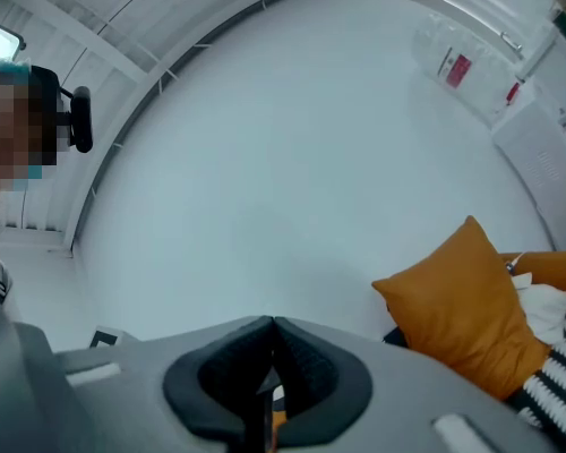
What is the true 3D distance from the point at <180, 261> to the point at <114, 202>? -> I get 1032 millimetres.
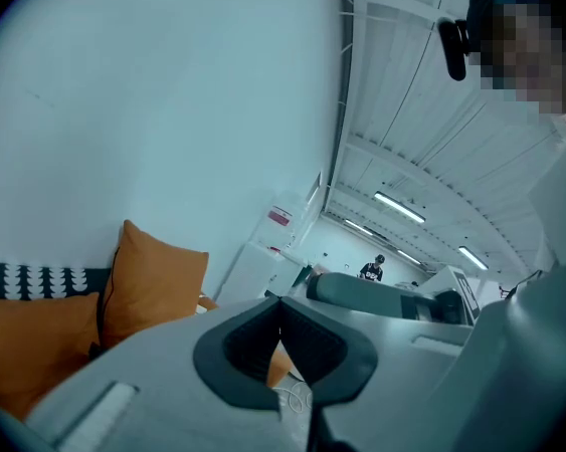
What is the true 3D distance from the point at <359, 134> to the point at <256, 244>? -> I get 2481 millimetres.
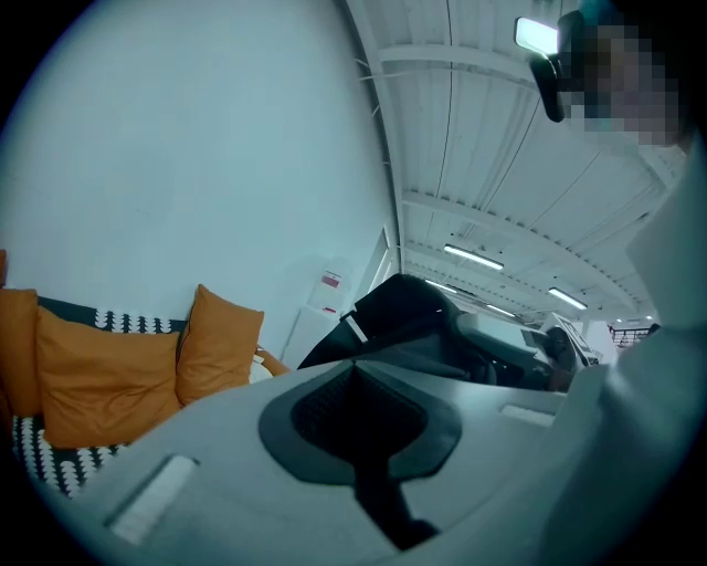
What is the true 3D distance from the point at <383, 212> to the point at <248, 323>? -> I get 2603 millimetres.
